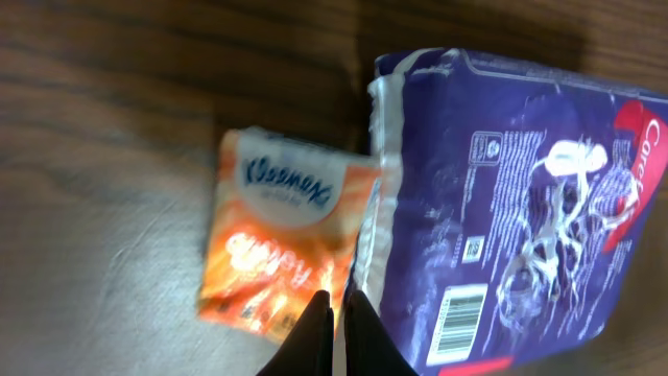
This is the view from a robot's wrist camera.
Tallying items from right to left across the image, does the packet near (295, 187) get tallied before the barcode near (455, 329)? Format: JSON
Answer: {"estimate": "no"}
If a reach ended at the barcode instead of the packet near (295, 187), which way must the arm go to fix it, left or right? Format: JSON
Answer: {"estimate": "left"}
